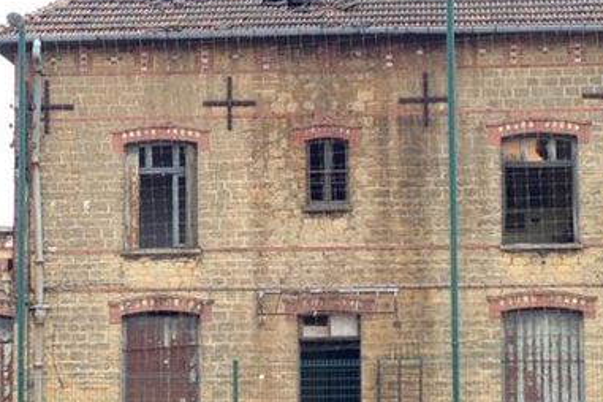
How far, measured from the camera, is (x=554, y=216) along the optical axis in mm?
25221

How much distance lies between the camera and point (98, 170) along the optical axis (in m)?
25.2

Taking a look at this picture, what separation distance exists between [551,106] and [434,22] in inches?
94.4

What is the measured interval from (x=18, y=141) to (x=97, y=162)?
5.80 ft

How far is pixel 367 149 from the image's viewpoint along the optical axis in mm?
25061

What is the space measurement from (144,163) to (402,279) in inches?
188

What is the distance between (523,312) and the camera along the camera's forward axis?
81.8 feet

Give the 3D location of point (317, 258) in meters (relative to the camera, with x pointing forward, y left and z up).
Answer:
(24.99, -0.26, -0.96)

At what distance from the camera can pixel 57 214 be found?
2523 cm

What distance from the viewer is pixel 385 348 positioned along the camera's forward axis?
81.6 ft

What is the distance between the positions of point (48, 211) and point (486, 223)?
7.37 meters

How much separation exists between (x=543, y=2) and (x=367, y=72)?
322cm

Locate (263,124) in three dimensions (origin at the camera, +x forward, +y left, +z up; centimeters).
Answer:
(2516, 64, 129)

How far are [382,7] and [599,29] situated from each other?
365 cm

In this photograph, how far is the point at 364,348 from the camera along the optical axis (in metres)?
24.9

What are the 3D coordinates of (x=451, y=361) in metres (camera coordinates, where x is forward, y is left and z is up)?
(23.84, -2.39, -2.55)

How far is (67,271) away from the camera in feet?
82.5

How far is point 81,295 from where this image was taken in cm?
2507
